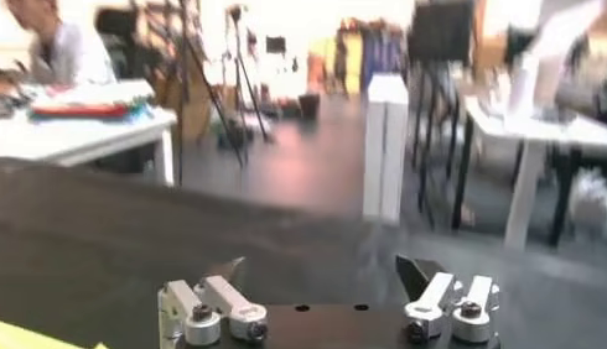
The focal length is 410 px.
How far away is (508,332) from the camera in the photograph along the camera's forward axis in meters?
0.434

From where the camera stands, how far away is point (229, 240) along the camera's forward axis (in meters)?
0.612

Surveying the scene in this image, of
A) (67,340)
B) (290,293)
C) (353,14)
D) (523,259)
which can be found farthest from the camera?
(353,14)

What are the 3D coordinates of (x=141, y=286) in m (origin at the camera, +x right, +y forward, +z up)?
(-0.189, 0.478, -0.131)

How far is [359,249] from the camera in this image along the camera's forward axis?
0.609 meters

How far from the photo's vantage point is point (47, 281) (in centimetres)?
47.4

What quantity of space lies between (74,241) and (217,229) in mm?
201

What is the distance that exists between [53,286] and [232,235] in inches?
9.63

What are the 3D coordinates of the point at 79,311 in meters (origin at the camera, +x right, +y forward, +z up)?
(-0.233, 0.424, -0.142)

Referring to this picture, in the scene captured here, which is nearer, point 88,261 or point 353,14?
point 88,261

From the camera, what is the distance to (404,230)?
681 mm

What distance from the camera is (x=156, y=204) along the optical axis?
2.430ft

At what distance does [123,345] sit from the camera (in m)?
0.378

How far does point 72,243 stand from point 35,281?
0.344ft

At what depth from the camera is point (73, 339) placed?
38.1 centimetres

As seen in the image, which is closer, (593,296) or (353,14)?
(593,296)

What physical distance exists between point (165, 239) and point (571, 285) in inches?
22.30

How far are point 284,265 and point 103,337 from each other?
0.763 feet

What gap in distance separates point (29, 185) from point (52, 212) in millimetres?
186

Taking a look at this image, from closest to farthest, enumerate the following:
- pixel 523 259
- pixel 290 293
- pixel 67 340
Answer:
pixel 67 340
pixel 290 293
pixel 523 259

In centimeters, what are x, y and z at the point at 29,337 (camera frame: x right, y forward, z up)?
(-25.6, 37.9, -15.2)

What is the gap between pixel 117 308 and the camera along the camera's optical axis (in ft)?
1.417
